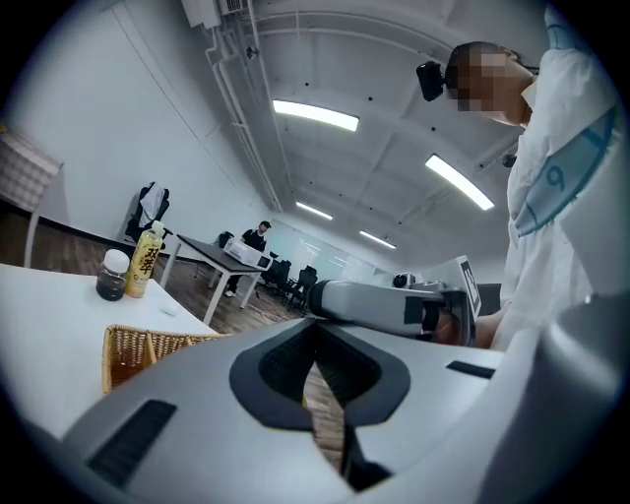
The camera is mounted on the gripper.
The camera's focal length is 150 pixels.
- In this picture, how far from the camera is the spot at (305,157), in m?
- Around 3.539m.
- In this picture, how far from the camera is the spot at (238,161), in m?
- Around 2.905m.
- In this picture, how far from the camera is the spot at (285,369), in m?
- Around 0.072m.
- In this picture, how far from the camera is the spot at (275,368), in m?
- Around 0.064m.
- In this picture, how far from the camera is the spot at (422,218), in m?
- Around 3.427m.
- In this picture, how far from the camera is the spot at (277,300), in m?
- Around 3.609m.
